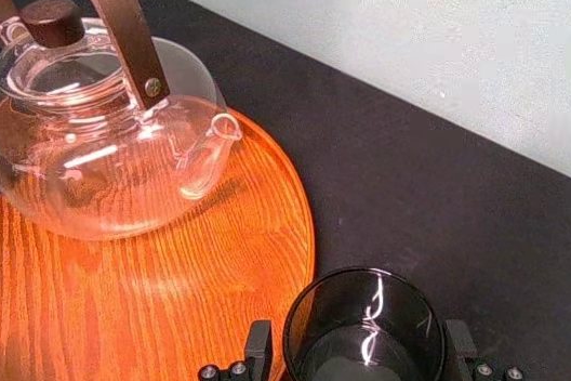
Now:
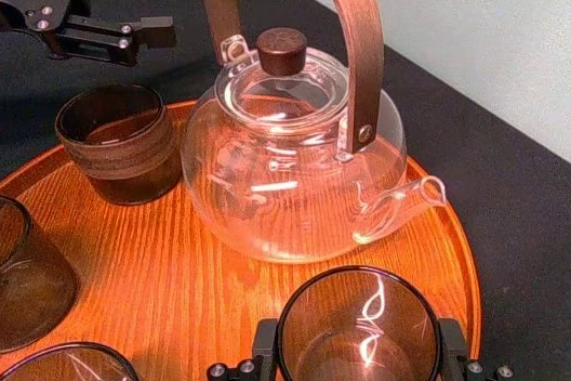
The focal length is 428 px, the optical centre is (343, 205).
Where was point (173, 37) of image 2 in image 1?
out of view
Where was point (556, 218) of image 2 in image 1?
[388, 148]
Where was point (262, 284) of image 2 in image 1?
[105, 263]
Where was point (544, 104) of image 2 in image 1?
[366, 47]
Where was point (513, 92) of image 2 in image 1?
[339, 41]
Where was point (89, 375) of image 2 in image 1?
out of view
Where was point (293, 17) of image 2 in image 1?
hidden
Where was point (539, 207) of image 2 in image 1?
[372, 141]
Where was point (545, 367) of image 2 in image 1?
hidden
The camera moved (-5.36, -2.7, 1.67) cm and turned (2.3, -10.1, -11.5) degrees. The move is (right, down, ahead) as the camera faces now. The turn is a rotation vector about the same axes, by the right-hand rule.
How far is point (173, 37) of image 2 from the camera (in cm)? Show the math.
In image 1: out of view, so can't triangulate
Estimated depth ≈ 26.9 cm
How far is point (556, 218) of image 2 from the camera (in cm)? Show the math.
In image 1: (388, 148)
Lens distortion: small
With the camera's turn undone = (388, 148) rotated by (-2.3, 10.1, 11.5) degrees = (475, 182)
Disparity in x = 475 − 556 = -81 px
Pixels from centre = 475 − 343 = 132 px
Depth = (focal length × move right − pixels from centre × move ahead) / disparity = (428 × (-5.36) − 132 × 1.67) / (-81) = (-2294.08 − 220.44) / (-81) = -2514.52 / (-81) = 31.0 cm
